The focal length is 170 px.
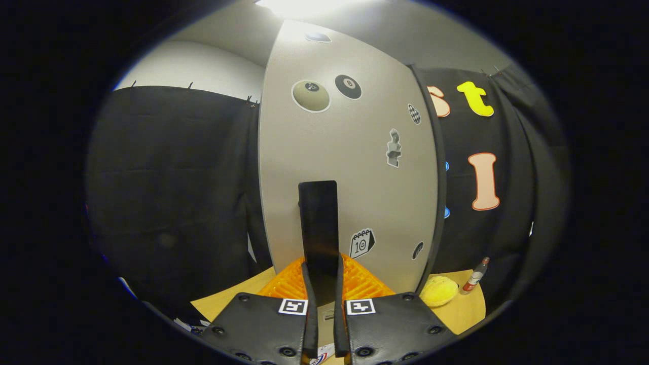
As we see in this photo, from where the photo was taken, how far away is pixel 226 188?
943 mm

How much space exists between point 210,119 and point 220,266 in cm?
114.9

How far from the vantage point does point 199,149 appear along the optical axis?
2.618 ft

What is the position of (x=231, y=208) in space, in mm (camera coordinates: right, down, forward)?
(-642, 148, 964)

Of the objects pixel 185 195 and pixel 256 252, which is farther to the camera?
pixel 256 252

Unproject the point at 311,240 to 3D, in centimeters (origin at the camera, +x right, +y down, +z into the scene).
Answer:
(-1.4, 4.8, 12.9)

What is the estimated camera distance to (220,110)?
876 mm

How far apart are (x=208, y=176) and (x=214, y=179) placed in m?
0.05

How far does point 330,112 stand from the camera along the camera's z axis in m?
0.17

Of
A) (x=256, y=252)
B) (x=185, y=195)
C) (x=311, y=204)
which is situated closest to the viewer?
(x=311, y=204)

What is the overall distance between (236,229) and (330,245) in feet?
3.50

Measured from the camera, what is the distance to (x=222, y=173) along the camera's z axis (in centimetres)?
92.2

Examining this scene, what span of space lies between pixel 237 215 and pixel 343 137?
1.06m

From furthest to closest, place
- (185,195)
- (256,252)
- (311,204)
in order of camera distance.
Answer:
(256,252) → (185,195) → (311,204)

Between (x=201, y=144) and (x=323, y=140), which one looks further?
(x=201, y=144)

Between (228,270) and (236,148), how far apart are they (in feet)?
3.15

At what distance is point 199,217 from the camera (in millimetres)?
789

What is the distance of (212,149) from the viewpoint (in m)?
0.86

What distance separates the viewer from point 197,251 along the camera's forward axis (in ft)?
2.40

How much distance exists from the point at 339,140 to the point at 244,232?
109.6 cm

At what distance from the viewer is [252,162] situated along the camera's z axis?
3.446ft

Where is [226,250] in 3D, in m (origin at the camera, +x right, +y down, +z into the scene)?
(-0.676, 0.464, 0.882)
